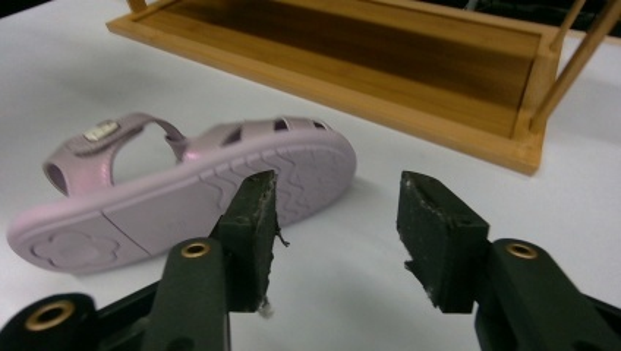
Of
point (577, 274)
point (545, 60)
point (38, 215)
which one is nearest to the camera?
point (38, 215)

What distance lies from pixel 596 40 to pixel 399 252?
0.551 feet

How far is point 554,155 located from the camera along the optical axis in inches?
9.03

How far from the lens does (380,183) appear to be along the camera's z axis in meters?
0.218

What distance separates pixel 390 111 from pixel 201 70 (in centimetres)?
19.3

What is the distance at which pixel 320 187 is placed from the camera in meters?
0.180

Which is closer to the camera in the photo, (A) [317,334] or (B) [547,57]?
(A) [317,334]

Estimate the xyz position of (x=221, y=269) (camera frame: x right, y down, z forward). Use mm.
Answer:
(-17, 19, 63)

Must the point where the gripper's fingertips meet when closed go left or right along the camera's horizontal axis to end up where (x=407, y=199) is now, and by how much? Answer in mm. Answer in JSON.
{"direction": "right", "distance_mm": 19}

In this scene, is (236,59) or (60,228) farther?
(236,59)

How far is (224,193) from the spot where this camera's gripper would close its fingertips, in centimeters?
6.7

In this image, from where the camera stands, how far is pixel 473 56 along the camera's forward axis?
313 millimetres

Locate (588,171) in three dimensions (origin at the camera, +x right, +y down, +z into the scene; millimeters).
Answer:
(193, -2, 219)

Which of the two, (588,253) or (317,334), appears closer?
(317,334)

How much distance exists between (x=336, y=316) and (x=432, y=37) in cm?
30.7

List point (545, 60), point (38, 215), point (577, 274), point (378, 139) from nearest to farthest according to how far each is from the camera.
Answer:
1. point (38, 215)
2. point (577, 274)
3. point (378, 139)
4. point (545, 60)

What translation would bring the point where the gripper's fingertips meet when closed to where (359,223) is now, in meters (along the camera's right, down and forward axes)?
(0.022, 0.023, 0.086)

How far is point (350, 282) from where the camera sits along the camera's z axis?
173mm

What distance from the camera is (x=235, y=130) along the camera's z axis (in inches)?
6.08

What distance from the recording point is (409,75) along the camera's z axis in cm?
29.5

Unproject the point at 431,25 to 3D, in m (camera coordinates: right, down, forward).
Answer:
(0.137, -0.169, 0.358)

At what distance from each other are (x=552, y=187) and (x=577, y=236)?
0.120 feet

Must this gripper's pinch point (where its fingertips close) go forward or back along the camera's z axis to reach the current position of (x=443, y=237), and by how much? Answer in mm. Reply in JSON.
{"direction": "back", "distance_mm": 40}

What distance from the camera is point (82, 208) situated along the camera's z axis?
5.63 inches

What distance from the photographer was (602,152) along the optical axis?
230mm

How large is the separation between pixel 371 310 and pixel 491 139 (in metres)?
0.153

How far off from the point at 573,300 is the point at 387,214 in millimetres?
147
